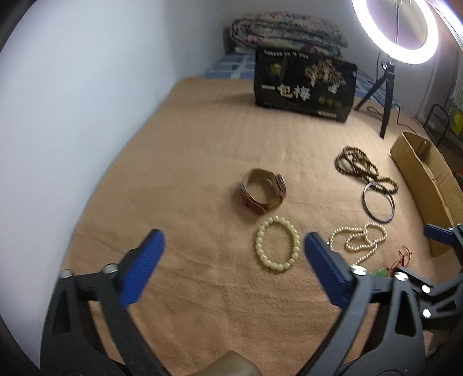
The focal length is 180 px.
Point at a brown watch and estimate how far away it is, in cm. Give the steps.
Location: (262, 175)
Edge pixels: (244, 178), (281, 202)
Apparent span = √((281 − 244)² + (202 − 178)²) = 44 px
True span ≈ 5.9 cm
Depth = focal length × true span ÷ apparent span = 180 × 5.9 ÷ 44 = 24.1 cm
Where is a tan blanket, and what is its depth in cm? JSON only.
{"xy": [209, 300], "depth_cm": 15.6}
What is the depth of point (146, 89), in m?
0.362
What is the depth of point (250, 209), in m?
0.223
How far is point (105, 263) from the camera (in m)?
0.176
